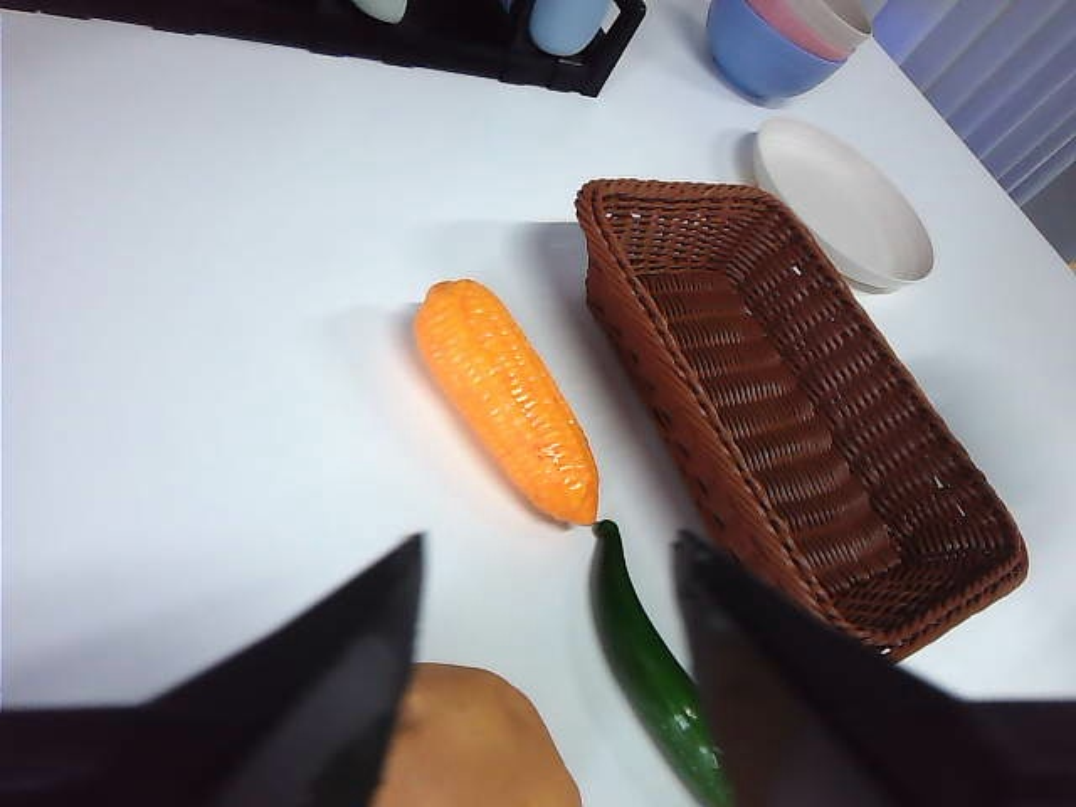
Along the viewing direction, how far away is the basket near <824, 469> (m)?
0.461 meters
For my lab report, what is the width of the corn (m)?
0.043 meters
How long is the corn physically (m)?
0.136 meters
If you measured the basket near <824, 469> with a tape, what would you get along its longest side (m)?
0.284 meters
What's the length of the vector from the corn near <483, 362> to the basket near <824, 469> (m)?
0.232 meters
